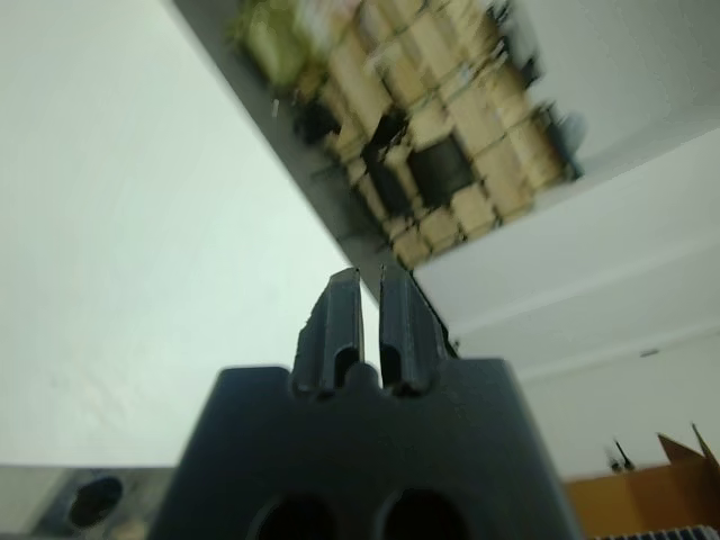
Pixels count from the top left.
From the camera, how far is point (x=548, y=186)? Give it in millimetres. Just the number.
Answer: 2863
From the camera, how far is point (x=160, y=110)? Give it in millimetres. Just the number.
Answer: 378
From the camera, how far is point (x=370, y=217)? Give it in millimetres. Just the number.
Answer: 2822
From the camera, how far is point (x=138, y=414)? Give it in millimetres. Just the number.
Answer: 239
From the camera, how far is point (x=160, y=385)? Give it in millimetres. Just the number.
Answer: 259
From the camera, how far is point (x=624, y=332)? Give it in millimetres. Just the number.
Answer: 2580
